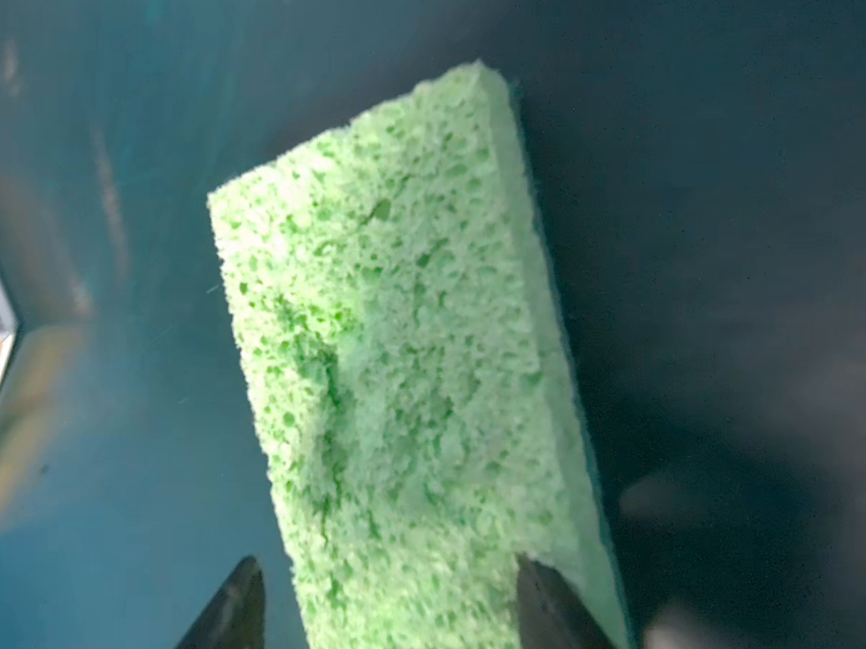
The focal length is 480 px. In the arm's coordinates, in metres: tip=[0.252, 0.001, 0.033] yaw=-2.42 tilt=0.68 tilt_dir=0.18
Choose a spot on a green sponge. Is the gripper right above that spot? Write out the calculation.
Green sponge: at (384, 264)
Going straight down, the gripper lands at: (393, 558)
Offset right in the picture ~ -0.002 m
Offset up in the picture ~ 0.057 m
Picture right, in the arm's axes = (cos(yaw), sin(yaw)) = (cos(-2.42), sin(-2.42)) = (-0.751, -0.661)
Picture up, in the arm's axes = (-sin(yaw), cos(yaw)) = (0.661, -0.751)
Move = offset right * picture right + offset up * picture up = -0.002 * (-0.751, -0.661) + 0.057 * (0.661, -0.751) = (0.039, -0.041) m
New position = tip + move = (0.252, 0.001) + (0.039, -0.041) = (0.291, -0.040) m
Distance to move = sqrt(0.039**2 + (-0.041)**2) = 0.057 m
Lined up (within 0.02 m)? 0.057 >= 0.02, so no
